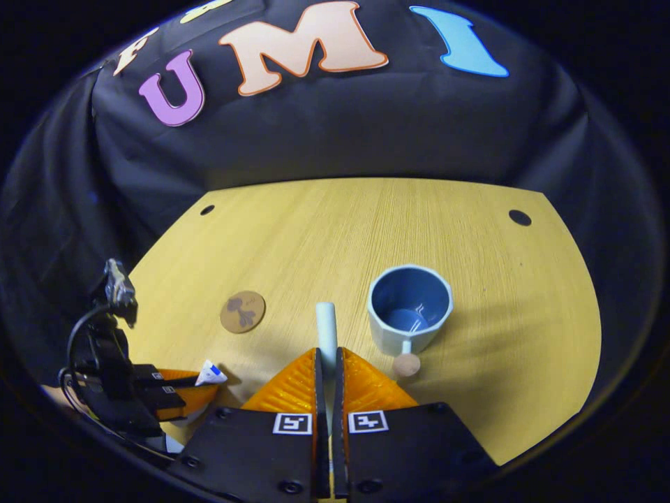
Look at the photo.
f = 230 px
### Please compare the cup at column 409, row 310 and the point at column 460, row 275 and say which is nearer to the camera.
cup at column 409, row 310

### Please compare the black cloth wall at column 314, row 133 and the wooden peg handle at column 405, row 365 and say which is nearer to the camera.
wooden peg handle

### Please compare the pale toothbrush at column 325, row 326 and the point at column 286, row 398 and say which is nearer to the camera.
point at column 286, row 398

